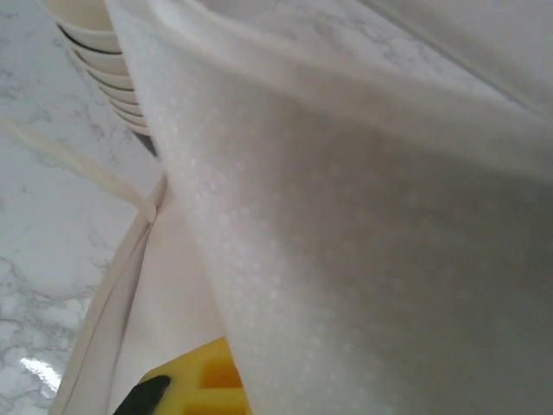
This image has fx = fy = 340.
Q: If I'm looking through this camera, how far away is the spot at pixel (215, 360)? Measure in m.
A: That's 0.071 meters.
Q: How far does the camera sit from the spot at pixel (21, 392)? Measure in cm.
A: 31.5 centimeters from the camera.
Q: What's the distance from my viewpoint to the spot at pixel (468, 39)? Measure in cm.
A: The spot at pixel (468, 39) sits about 46.0 centimeters away.
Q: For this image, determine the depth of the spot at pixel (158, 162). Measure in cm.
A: About 39.4 centimeters.
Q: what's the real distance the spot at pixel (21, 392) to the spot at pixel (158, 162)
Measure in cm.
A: 25.9 centimeters
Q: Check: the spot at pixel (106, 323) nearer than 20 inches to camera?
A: Yes
